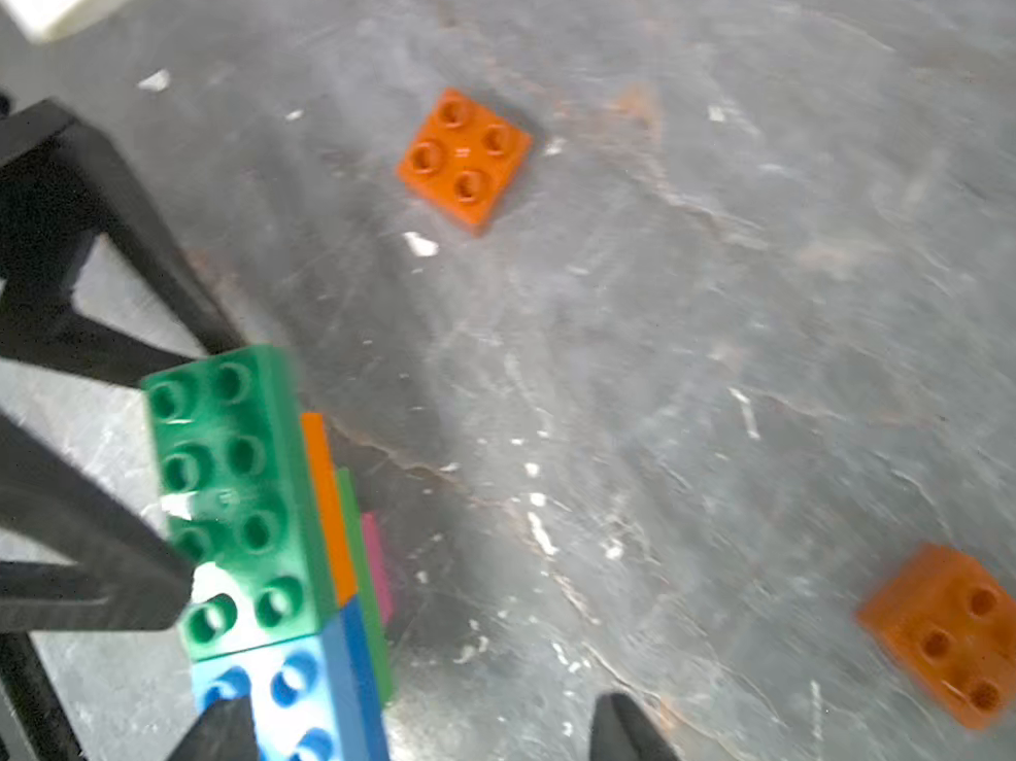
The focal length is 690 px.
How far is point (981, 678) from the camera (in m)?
0.18
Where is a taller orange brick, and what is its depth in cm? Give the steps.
Location: (958, 635)
Edge pixels: (914, 678), (1004, 589)
Size in the image = √((1004 − 914)² + (678 − 589)²) = 127 px
Actual size ≈ 3.2 cm
Distance from the camera = focal length × actual size / size in the image = 690 × 3.2 / 127 = 17.4 cm
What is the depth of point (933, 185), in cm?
21.6
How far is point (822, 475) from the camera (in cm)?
21.4
